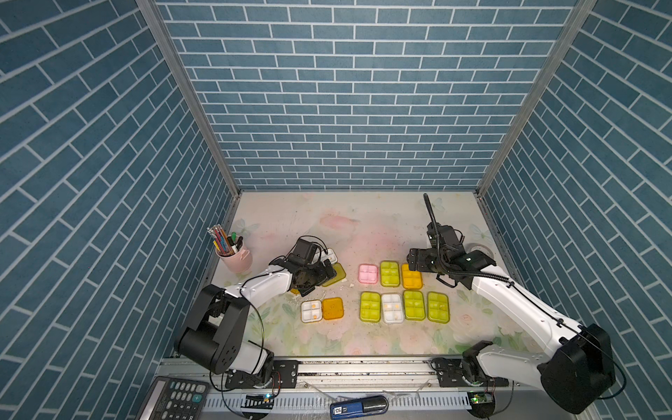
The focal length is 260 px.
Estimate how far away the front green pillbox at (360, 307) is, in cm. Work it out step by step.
Edge pixels: (360, 293), (360, 321)
Physical size ≈ 9.1 cm
Size in the image = 321 - 293 = 28 px
Depth = focal length × physical size / size in the image = 260 × 9.1 / 28 = 84.5 cm
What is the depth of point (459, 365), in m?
0.761
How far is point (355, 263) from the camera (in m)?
0.993
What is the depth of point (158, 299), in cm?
76.2
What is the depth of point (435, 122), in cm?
100.0
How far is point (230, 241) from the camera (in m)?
0.919
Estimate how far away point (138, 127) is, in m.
0.689
